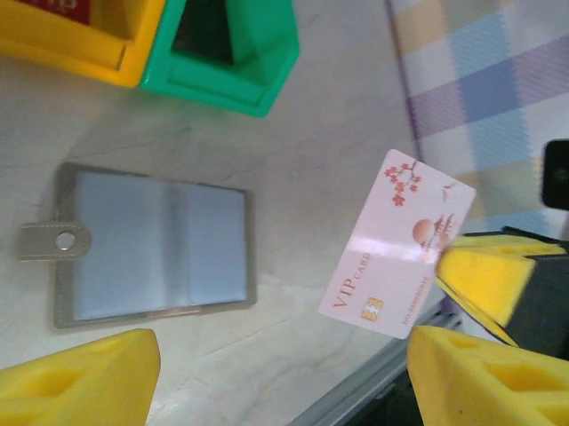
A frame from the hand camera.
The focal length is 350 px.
Query: between the yellow bin and the pale credit card which is further from camera
Result: the yellow bin
Query: Give me the longest visible dimension of the pale credit card. No need to be exact.
Result: 0.09m
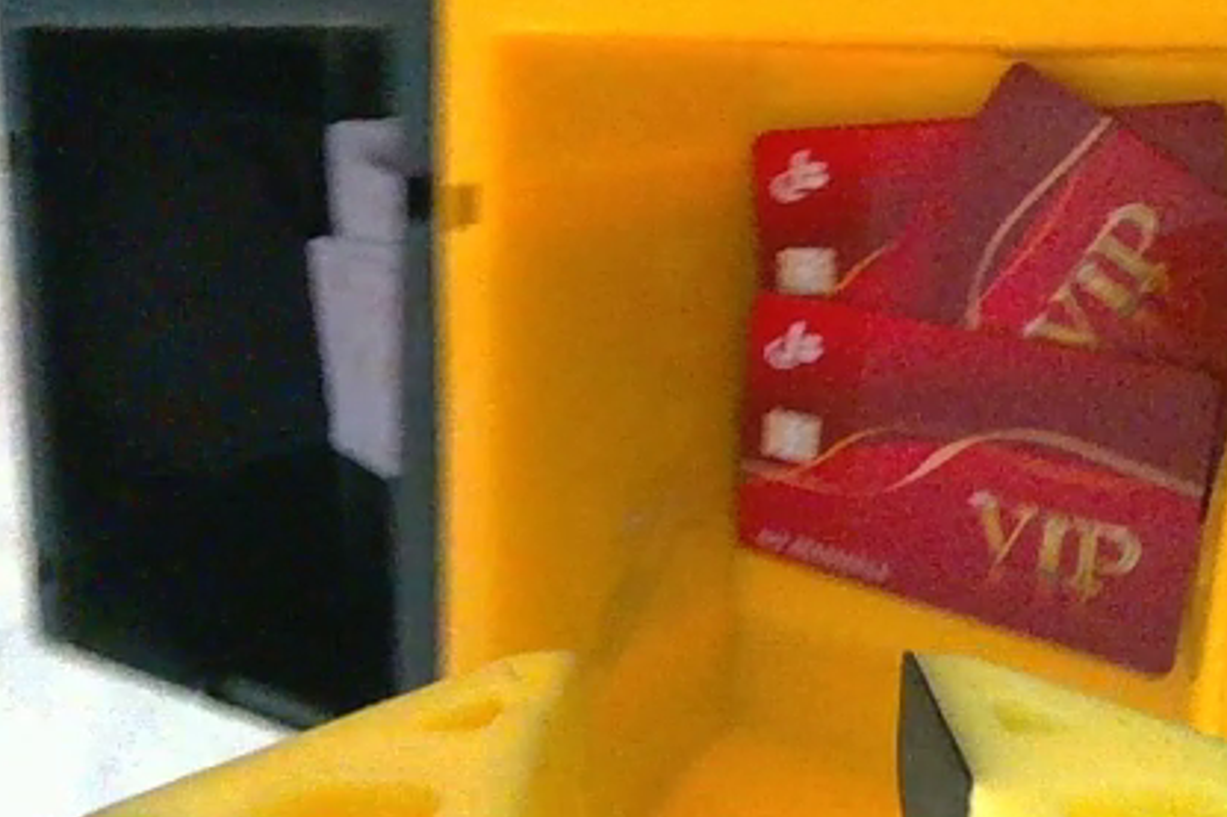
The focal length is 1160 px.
Query: Give me the longest visible dimension of the red VIP card at pixel column 1013, row 485. No need to be exact.
Result: 0.08m
